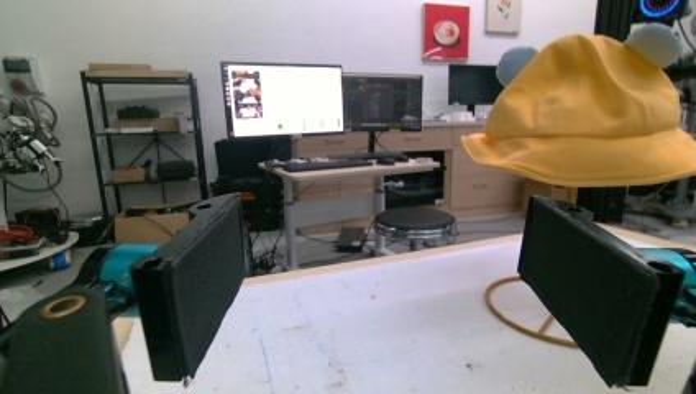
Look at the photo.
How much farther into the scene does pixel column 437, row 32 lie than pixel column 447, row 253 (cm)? 276
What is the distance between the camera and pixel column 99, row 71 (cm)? 242
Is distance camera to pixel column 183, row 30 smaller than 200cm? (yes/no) No
